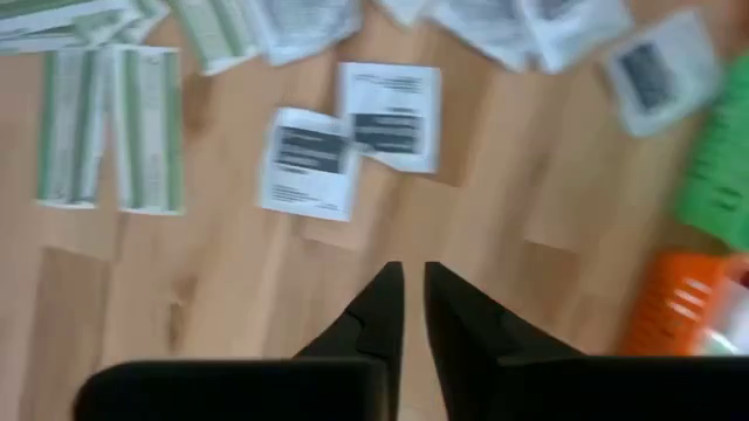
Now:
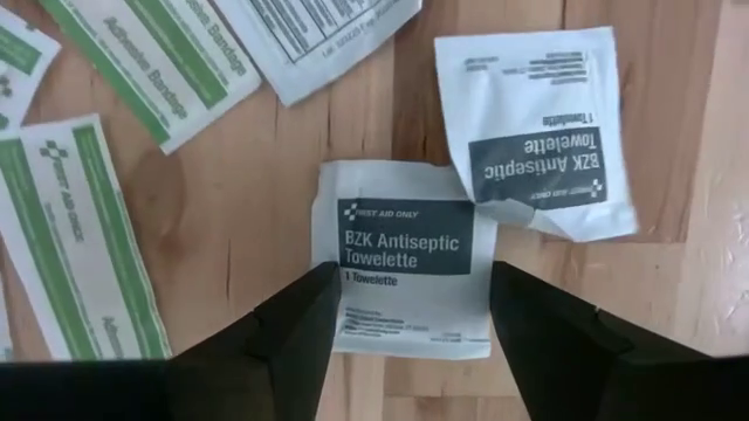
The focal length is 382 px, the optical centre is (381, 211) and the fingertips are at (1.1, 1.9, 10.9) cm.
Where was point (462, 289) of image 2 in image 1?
[340, 182]
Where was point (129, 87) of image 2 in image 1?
[194, 38]
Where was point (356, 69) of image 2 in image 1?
[310, 58]
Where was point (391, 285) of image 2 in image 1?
[302, 174]
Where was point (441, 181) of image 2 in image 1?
[336, 126]
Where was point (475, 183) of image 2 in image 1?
[352, 132]
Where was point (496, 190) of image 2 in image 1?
[362, 137]
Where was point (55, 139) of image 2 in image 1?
[154, 56]
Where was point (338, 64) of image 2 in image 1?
[302, 53]
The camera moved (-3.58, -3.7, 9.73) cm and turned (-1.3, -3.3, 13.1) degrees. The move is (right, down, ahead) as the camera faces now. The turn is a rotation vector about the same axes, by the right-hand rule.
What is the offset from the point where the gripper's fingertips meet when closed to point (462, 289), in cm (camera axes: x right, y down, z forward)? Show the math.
In image 1: (340, 182)
Lens distortion: small
With the camera's turn undone = (340, 182) rotated by (1.3, 3.3, -13.1) degrees = (355, 181)
Shift in y = 181 - 289 = -108 px
Pixels from centre = 181 - 211 = -30 px
Depth = (focal length × move down - pixels from centre × move ahead) / shift = (382 × (-3.7) - (-30) × 9.73) / (-108) = (-1413.4 - (-291.9)) / (-108) = -1121.5 / (-108) = 10.4 cm
Right of the camera = (x - centre x) × depth / focal length = (462 - 381) × 10.4 / 382 = 2.2 cm
Down from the camera = (y - centre y) × depth / focal length = (289 - 211) × 10.4 / 382 = 2.1 cm
From the fingertips = (right, down, depth) - fingertips = (2.2, 2.1, 10.4) - (1.1, 1.9, 10.9) = (1.1, 0.2, -0.5) cm
If I closed now, would that point be between the fingertips? yes
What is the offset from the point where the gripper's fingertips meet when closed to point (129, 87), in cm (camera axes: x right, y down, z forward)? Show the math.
In image 1: (194, 38)
Lens distortion: small
With the camera's turn undone = (194, 38) rotated by (1.3, 3.3, -13.1) degrees = (185, 76)
Shift in x = 185 - 129 = 56 px
Pixels from centre = 185 - 381 = -196 px
Depth = (focal length × move right - pixels from centre × move ahead) / shift = (382 × (-3.58) - (-196) × 9.73) / 56 = (-1367.56 - (-1907.08)) / 56 = 539.52 / 56 = 9.6 cm
Right of the camera ≈ -6.5 cm
Down from the camera ≈ -3.2 cm
From the fingertips = (right, down, depth) - fingertips = (-6.5, -3.2, 9.6) - (1.1, 1.9, 10.9) = (-7.6, -5.1, -1.3) cm
If I closed now, would that point be between the fingertips? no
